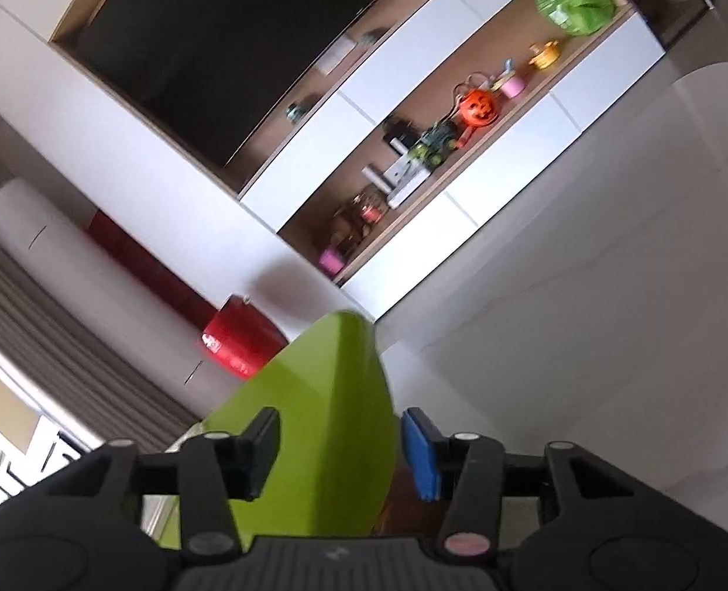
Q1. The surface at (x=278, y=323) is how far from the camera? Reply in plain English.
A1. Seen from the camera, the surface at (x=278, y=323) lies at a depth of 70.0 in.

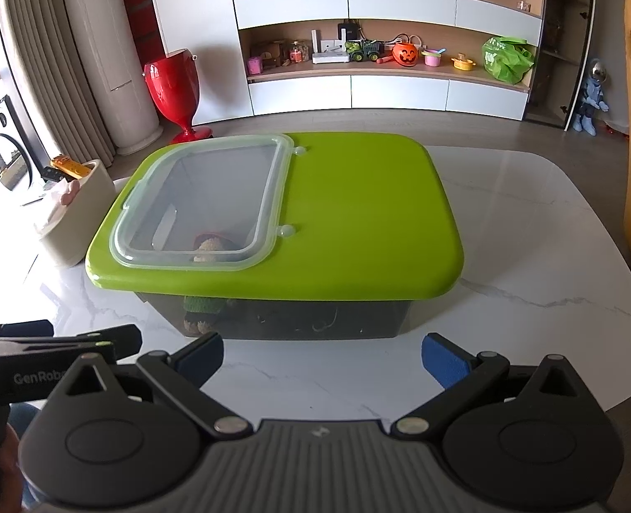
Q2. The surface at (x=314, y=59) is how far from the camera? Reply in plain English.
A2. Seen from the camera, the surface at (x=314, y=59) lies at a depth of 59.0 in.

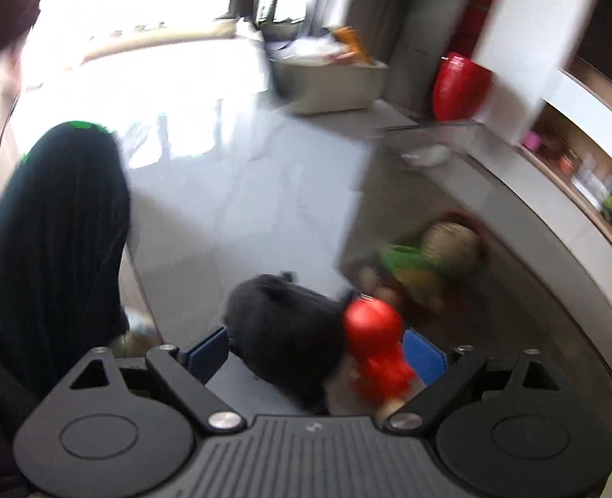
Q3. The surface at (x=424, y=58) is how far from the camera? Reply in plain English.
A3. Seen from the camera, the surface at (x=424, y=58) lies at a depth of 55.4 in.

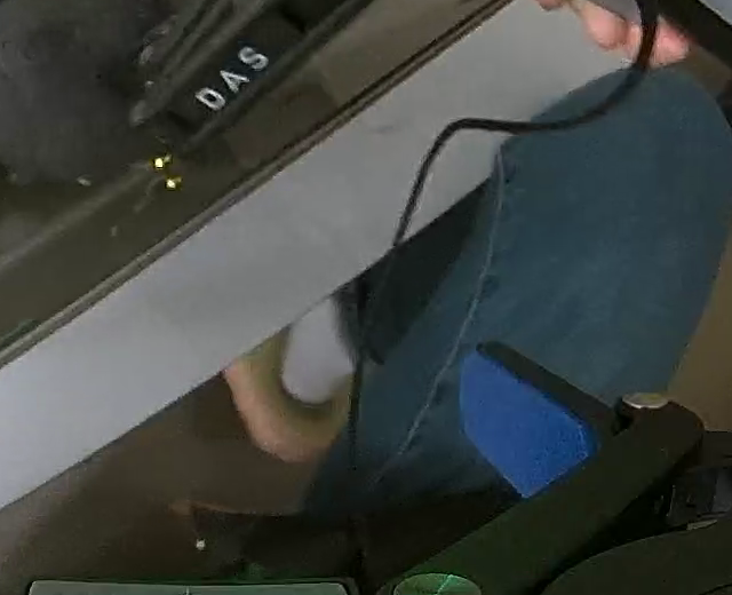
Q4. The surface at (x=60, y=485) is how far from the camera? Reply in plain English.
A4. Seen from the camera, the surface at (x=60, y=485) lies at a depth of 11.3 in.

